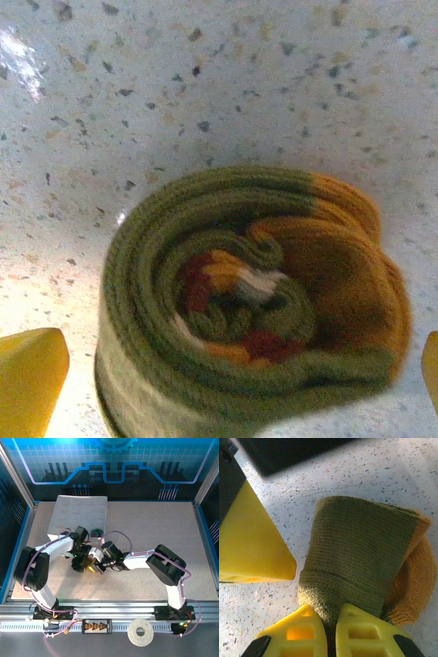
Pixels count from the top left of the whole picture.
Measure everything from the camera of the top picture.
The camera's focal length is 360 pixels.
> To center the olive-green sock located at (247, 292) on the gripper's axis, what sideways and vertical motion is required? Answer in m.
Adjust 0.00 m right and 0.02 m up.
